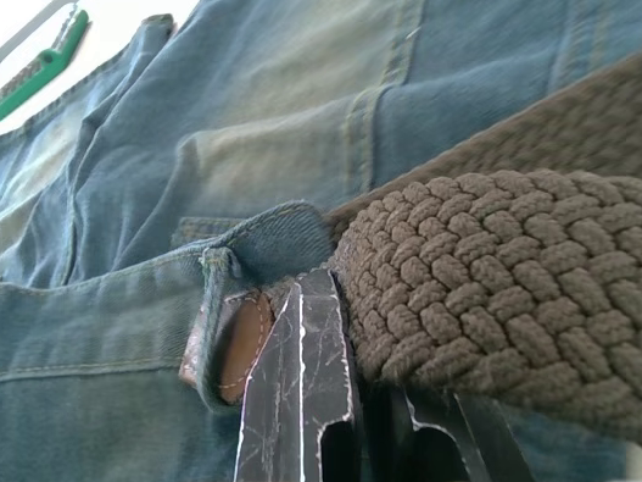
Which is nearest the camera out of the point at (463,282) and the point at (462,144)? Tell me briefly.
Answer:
It looks like the point at (463,282) is nearer.
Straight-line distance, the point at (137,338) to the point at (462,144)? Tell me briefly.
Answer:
Roughly 12.9cm in a straight line.
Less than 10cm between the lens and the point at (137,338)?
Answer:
no
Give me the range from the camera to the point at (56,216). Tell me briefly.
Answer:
Close to 30.9cm.
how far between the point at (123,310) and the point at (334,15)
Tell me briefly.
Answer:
Around 18.0cm.
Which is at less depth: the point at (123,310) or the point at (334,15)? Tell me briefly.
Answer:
That would be the point at (123,310).
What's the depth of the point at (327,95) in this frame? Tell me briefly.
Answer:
It's roughly 21.3cm from the lens.
